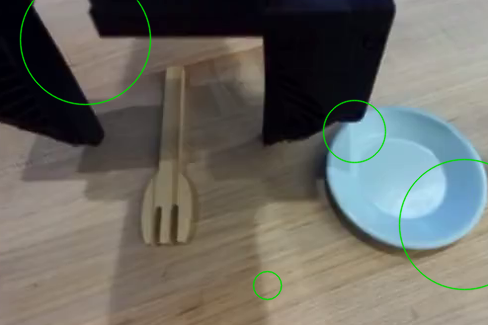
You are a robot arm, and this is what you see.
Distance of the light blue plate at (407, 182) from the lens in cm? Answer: Approx. 18.5 centimeters.
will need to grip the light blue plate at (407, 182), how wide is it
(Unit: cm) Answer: Approx. 7.8 centimeters.
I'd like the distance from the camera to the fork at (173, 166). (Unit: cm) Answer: Approx. 19.8 centimeters.
